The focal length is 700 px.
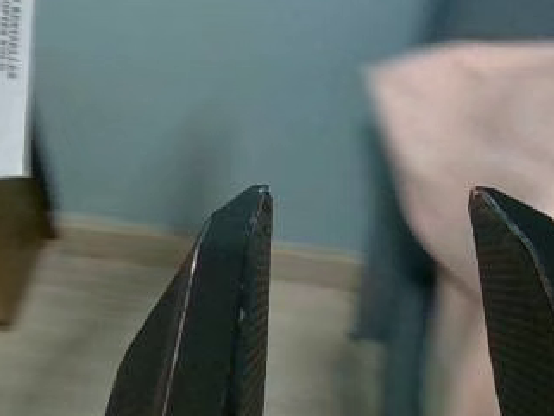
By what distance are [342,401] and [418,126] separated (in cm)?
47.4

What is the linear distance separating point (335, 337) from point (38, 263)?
379 millimetres

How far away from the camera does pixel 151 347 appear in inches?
3.12

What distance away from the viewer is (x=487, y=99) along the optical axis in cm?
46.1

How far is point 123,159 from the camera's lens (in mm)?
805

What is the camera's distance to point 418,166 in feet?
1.520

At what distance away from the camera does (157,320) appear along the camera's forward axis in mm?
83

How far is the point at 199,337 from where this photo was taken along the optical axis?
7.8 cm

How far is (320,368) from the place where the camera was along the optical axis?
87.4 centimetres

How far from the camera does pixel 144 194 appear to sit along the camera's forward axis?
2.774ft

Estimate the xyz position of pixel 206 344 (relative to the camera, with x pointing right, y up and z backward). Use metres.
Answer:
(-0.007, -0.014, -0.077)

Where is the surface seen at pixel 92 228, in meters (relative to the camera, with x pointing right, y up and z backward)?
(-0.224, -0.024, -0.891)

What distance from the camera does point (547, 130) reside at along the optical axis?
0.429 meters

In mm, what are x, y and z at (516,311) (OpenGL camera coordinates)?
(30, -13, -91)
